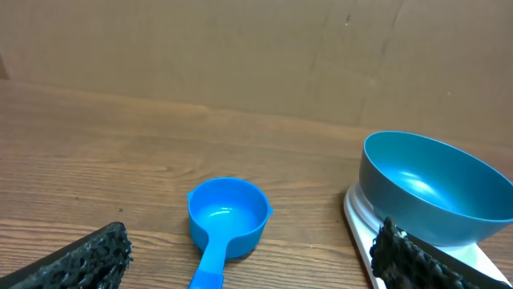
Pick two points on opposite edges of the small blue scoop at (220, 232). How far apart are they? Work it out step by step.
Real span ≈ 7.1 cm
Edges: (191, 233), (262, 232)
Span in the image = √((262 - 191)² + (233 - 232)²) = 71 px
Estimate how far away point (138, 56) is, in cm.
56.0
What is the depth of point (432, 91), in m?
0.616
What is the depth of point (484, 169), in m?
0.320
